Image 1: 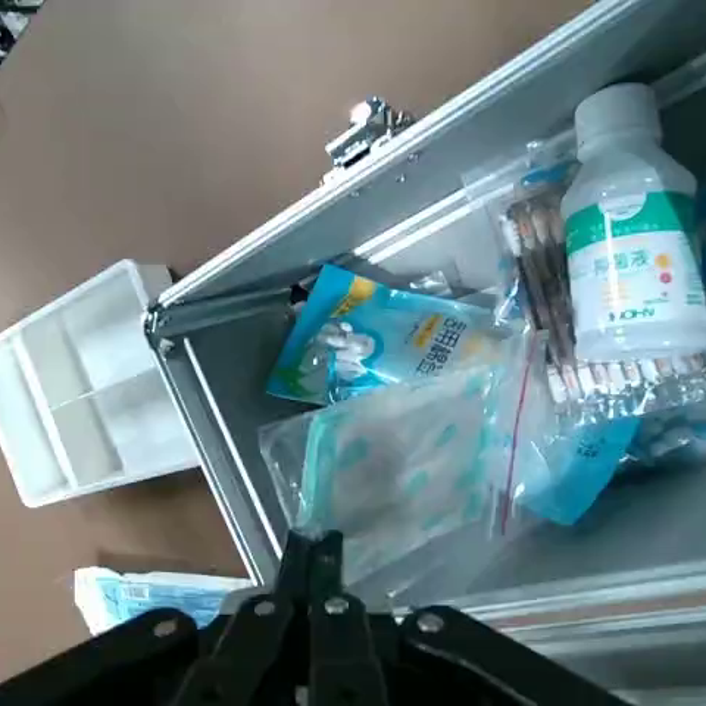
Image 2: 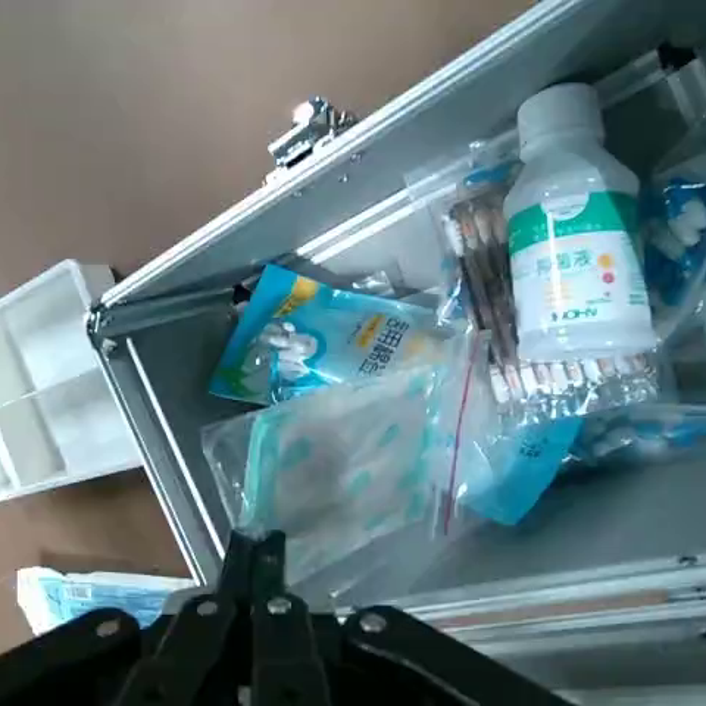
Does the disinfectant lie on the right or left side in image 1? right
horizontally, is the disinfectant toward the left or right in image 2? right
